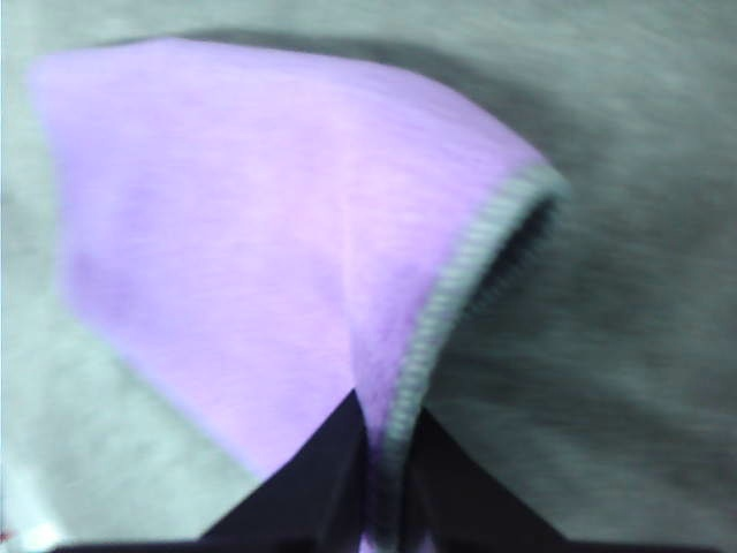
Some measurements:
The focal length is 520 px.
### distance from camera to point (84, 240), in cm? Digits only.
22.1

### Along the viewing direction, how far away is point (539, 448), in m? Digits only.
0.111

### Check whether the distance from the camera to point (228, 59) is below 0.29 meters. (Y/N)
Y

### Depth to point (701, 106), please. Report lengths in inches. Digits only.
3.4

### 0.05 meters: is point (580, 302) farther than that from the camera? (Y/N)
Y

